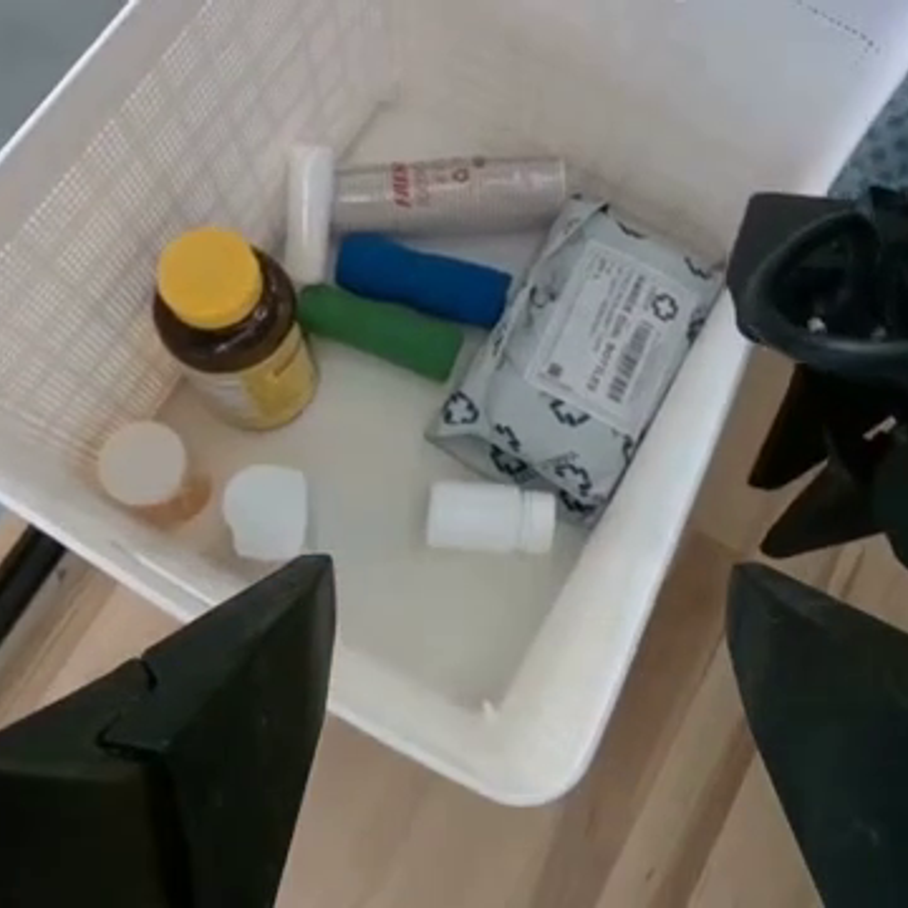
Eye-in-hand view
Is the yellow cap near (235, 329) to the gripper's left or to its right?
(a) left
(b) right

a

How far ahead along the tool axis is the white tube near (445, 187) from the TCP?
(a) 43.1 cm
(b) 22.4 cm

a

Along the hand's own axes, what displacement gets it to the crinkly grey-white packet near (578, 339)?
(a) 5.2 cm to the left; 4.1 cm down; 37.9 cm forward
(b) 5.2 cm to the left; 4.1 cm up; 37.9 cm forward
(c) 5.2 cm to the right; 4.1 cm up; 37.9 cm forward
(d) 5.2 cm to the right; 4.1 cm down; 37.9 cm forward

d

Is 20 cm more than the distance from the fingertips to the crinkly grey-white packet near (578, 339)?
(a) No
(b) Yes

a

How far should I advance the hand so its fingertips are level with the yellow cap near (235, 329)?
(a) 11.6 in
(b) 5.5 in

a

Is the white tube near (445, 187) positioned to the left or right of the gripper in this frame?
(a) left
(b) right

a

